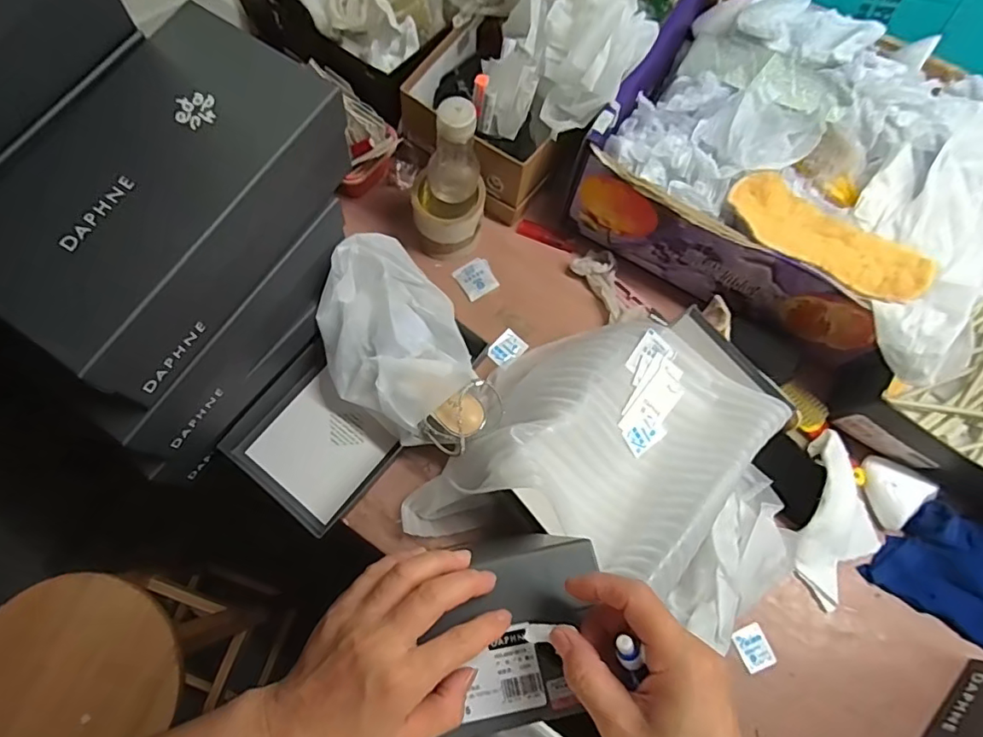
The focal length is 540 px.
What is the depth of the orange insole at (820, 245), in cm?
54.7
